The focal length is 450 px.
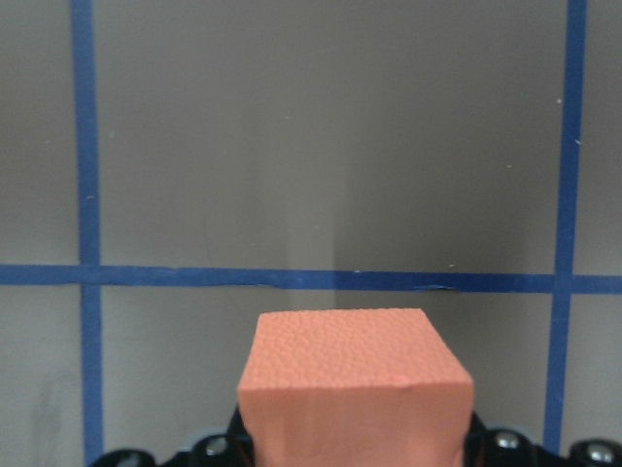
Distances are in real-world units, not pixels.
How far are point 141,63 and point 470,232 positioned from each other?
0.582ft

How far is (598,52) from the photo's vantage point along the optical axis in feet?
0.721

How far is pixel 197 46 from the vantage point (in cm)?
21.0

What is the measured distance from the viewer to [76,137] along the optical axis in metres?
0.211

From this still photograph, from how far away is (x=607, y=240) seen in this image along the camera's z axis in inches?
9.03

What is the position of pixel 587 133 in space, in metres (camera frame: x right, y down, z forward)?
(0.137, -0.050, 0.224)

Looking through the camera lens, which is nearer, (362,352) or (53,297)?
(362,352)

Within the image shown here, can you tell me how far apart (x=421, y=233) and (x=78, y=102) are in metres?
0.175

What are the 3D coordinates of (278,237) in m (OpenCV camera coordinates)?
(-0.017, 0.001, 0.220)

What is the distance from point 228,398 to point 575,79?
23.3 centimetres

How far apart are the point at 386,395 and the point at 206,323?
0.136 m

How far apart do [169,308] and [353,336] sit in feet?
0.399

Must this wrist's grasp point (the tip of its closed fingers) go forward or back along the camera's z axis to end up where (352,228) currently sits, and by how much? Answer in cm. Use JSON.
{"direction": "forward", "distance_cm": 6.1}

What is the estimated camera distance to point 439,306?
0.227 meters

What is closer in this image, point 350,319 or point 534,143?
point 350,319

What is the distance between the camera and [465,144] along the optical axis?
221mm

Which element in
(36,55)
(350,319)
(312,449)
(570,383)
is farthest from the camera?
(570,383)

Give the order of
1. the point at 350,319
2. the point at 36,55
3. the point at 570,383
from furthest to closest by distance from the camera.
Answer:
1. the point at 570,383
2. the point at 36,55
3. the point at 350,319

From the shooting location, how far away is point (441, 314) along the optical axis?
0.228 meters

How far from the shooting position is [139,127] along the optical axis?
0.697 feet

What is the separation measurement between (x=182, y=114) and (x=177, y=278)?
0.079 meters

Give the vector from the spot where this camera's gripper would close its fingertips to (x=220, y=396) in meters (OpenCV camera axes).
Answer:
(-0.058, 0.023, 0.066)

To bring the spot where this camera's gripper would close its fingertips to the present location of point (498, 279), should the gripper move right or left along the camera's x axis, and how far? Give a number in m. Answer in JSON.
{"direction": "right", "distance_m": 0.082}

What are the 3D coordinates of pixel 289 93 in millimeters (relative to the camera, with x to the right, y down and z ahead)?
(-11, -67, 214)

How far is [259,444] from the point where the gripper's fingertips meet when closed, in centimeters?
5.6

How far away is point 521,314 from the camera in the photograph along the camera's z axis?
0.230 meters

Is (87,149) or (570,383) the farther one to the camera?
(570,383)
